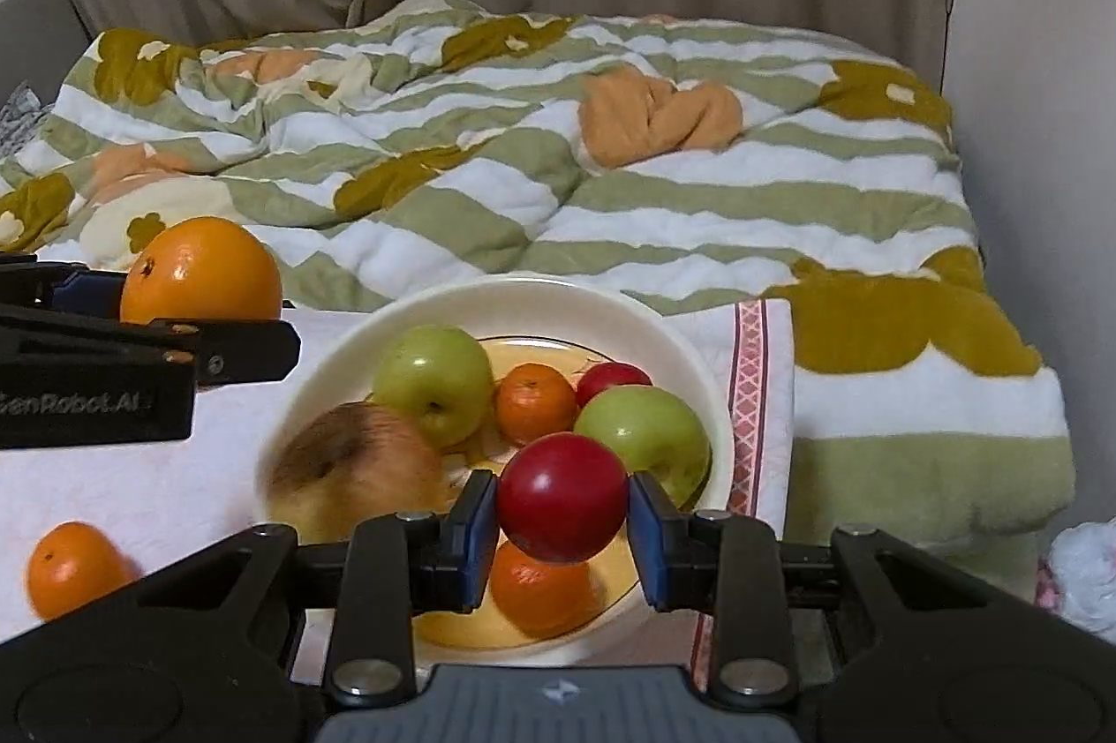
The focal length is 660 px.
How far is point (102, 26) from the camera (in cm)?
134.2
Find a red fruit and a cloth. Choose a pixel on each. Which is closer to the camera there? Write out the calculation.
Red fruit: at (561, 502), depth: about 12.9 cm
Cloth: at (163, 502), depth: about 29.2 cm
Compare the depths: 12.9 < 29.2
Answer: red fruit
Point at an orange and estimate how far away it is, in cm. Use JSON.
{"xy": [203, 271], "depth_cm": 17.7}
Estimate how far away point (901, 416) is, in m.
0.393
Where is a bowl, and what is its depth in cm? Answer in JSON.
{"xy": [605, 323], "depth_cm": 31.8}
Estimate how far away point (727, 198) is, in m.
0.725
